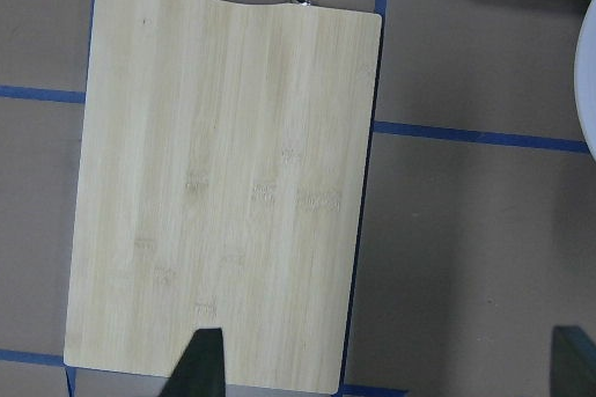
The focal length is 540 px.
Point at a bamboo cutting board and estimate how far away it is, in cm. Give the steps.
Pixel: (228, 111)
Edges: (80, 173), (359, 204)
Size in the image = √((359 − 80)² + (204 − 173)²) = 281 px
Physical size ≈ 24.1 cm
Distance = focal length × physical size / size in the image = 540 × 24.1 / 281 = 46.3 cm
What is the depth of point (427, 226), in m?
0.478
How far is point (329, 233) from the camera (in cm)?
46.5
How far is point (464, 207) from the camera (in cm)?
47.6
